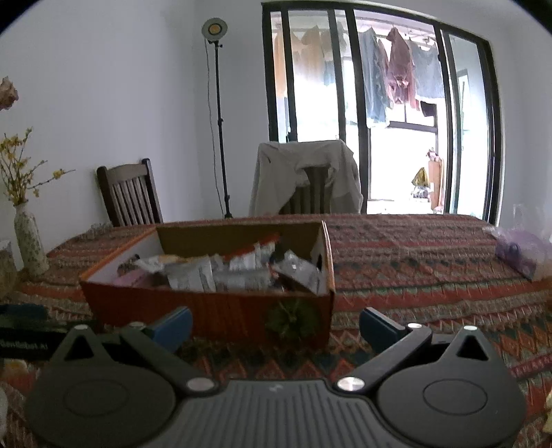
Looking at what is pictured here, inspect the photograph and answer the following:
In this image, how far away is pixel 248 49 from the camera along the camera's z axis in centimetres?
160.3

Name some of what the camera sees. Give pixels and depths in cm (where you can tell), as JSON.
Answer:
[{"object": "orange box", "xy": [214, 310], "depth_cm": 24.9}, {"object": "purple bag", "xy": [520, 255]}, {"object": "speckled vase", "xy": [29, 241]}, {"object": "patterned cloth", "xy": [413, 262], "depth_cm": 42.0}]

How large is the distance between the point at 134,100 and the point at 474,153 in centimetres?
289.6

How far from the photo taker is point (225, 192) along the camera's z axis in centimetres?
181.0

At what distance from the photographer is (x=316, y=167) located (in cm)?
119.8

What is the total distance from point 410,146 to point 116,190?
12.378 feet

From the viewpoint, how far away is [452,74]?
155.1 cm

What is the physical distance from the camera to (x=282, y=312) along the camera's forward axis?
0.790 feet

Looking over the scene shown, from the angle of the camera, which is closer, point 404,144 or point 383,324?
point 383,324

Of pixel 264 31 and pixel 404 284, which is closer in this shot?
pixel 404 284

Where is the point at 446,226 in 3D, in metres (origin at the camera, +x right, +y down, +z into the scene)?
(0.466, -0.062, 0.594)

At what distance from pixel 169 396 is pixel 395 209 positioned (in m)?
3.749

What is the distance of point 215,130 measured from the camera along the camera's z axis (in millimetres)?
1779

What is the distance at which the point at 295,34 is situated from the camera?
175.7cm

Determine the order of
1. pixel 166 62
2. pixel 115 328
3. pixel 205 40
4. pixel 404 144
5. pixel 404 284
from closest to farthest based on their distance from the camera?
1. pixel 115 328
2. pixel 404 284
3. pixel 166 62
4. pixel 205 40
5. pixel 404 144

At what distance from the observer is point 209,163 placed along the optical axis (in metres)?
1.915

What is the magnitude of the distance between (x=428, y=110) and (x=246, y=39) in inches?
107.69

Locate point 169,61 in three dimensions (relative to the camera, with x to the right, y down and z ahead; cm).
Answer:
(-72.1, -125.7, 126.0)
